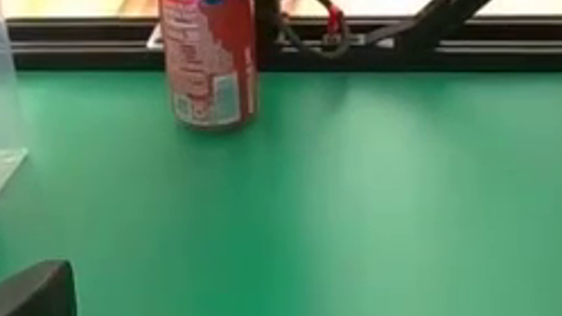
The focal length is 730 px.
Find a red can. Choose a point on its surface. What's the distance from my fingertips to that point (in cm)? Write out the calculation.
Where the fingertips would meet: at (338, 293), depth ≈ 11.0 cm
Red can: at (206, 14), depth ≈ 48.5 cm
Ahead = object depth − fingertip depth = 48.5 − 11.0 = 37.5 cm
Right of the fingertips ≈ -5.2 cm
Down from the fingertips ≈ -11.9 cm
Total distance = √(ahead² + right² + down²) = √(37.5² + (-5.2)² + (-11.9)²) = 39.7 cm
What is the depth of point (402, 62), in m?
0.60
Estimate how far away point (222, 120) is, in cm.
53.0
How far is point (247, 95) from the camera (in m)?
0.53
